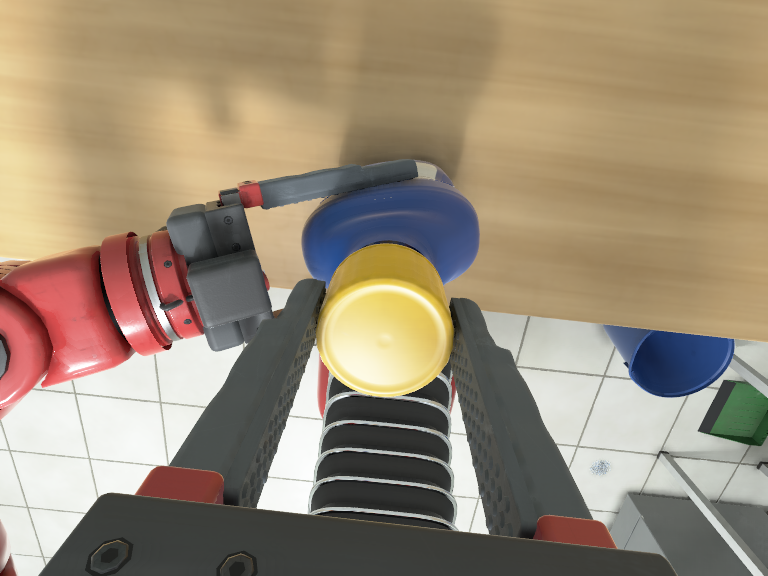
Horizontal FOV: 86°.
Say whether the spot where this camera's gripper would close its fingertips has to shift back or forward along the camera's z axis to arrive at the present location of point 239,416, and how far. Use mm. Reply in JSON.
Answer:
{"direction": "back", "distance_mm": 81}

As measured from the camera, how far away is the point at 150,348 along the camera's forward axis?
0.726 ft

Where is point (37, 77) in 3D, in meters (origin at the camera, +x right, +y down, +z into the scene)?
(-0.316, -0.192, 0.378)

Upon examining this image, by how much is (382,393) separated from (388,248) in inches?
2.17

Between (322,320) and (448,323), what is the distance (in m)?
0.04

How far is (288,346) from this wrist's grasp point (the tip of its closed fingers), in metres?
0.06

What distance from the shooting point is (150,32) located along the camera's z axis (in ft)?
1.19

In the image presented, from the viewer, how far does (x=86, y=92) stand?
0.38 metres

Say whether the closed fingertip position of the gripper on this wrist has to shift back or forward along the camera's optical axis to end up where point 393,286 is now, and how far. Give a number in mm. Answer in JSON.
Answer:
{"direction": "back", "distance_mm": 32}

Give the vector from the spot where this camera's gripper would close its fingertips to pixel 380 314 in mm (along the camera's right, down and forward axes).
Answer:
(-2, 1, -28)

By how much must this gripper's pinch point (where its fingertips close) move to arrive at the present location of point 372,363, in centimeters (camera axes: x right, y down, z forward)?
(-0.5, 1.9, -2.1)

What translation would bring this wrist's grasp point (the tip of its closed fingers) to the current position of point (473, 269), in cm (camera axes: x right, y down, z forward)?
(9.4, -2.7, 27.1)

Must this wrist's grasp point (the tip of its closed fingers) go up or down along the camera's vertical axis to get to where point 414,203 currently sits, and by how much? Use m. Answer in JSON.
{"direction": "up", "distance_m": 0.054}

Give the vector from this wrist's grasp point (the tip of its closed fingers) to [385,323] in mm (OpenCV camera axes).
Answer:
(0, 4, -27)

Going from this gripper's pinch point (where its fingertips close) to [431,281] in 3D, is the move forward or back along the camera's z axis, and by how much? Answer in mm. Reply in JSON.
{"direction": "back", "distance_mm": 21}

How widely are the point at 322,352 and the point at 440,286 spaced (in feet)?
0.17

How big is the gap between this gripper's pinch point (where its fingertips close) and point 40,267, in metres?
0.17

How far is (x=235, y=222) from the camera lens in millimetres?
224

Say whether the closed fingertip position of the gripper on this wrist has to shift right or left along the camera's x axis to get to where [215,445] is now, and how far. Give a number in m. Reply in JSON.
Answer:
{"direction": "left", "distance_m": 0.033}

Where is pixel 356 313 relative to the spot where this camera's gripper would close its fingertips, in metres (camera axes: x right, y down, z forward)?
(-0.010, 0.001, -0.028)
